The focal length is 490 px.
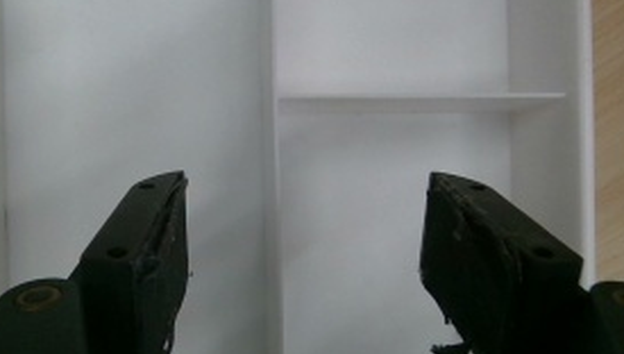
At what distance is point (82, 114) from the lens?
135 mm

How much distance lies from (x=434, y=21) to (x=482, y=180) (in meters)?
0.050

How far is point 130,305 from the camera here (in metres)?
0.067

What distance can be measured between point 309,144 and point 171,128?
40 millimetres

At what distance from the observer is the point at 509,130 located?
6.17 inches

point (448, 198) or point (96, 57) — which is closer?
point (448, 198)

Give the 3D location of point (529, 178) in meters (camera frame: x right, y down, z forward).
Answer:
(0.063, 0.000, 0.149)

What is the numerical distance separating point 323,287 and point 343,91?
2.29 inches

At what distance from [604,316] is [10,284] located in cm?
13.9

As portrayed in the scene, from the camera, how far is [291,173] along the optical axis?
14.5 cm

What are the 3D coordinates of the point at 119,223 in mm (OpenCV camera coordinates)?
(-31, 8, 77)

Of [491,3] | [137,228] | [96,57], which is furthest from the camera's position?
[491,3]

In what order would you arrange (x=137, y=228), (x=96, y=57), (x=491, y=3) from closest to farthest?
(x=137, y=228) → (x=96, y=57) → (x=491, y=3)

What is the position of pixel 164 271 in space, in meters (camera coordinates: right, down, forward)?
(-0.024, 0.015, 0.077)

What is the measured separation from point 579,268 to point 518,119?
0.089 m

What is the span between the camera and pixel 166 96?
0.139m

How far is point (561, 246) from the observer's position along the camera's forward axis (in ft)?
0.253

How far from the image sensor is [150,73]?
0.138 meters

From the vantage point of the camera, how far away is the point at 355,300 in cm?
14.8

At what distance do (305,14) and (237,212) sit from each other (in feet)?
0.202

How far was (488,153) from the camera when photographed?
156 millimetres

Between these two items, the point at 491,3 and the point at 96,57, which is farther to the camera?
the point at 491,3

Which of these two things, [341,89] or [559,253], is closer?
[559,253]
